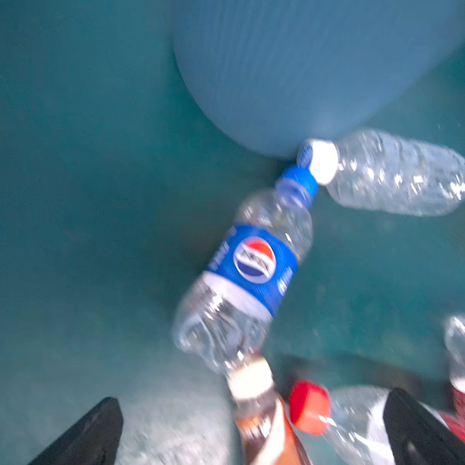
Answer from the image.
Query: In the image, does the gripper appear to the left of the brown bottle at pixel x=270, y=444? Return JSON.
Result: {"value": true}
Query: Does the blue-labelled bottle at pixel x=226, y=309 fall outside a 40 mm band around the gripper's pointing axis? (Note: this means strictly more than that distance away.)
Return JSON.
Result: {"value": false}
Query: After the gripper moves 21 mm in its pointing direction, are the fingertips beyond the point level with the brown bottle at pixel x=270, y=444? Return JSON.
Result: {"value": false}
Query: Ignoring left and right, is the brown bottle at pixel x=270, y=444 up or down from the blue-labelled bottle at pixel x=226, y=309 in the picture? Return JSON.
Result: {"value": "down"}
